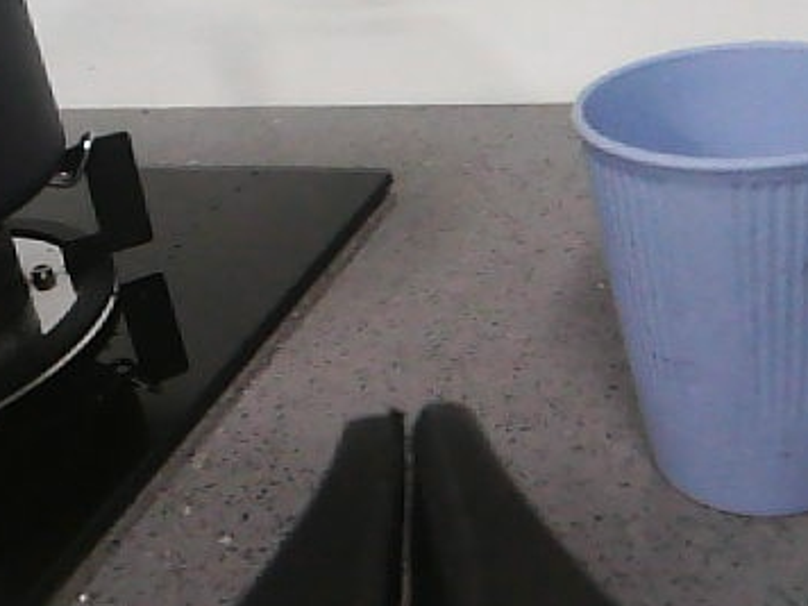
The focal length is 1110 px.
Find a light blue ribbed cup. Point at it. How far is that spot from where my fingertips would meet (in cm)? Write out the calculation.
Where the fingertips would meet: at (419, 491), depth ≈ 11.7 cm
Light blue ribbed cup: at (754, 166), depth ≈ 23.2 cm
Forward = object depth - fingertip depth = 23.2 - 11.7 = 11.5 cm
Right of the fingertips ≈ 7.0 cm
Down from the fingertips ≈ -3.7 cm
Total distance = √(forward² + right² + down²) = √(11.5² + 7.0² + (-3.7)²) = 14.0 cm
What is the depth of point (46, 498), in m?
0.33
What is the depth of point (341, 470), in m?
0.10
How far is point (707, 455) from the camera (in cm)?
28.1
